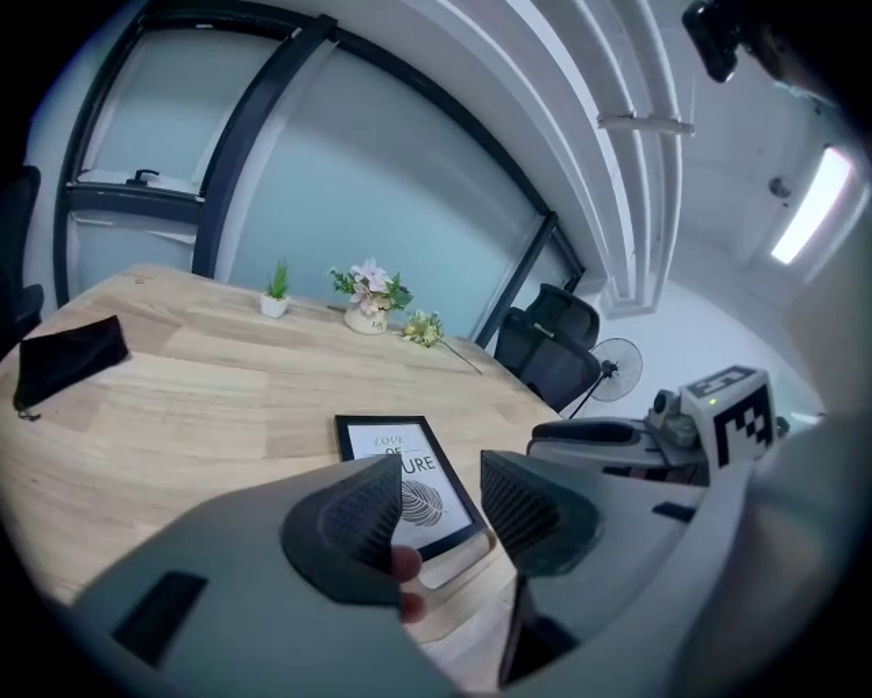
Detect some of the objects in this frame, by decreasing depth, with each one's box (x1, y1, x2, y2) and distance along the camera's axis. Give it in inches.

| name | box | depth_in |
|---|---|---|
| electric fan | [570, 338, 643, 419] | 72.1 |
| black office chair | [495, 308, 601, 412] | 29.6 |
| black office chair | [527, 284, 600, 350] | 28.9 |
| white flower pot | [343, 305, 388, 335] | 20.4 |
| small green potted plant | [330, 259, 413, 334] | 18.9 |
| white flower pot | [260, 293, 289, 319] | 14.7 |
| small green potted plant | [260, 260, 289, 319] | 14.7 |
| black picture frame | [335, 414, 486, 562] | 10.0 |

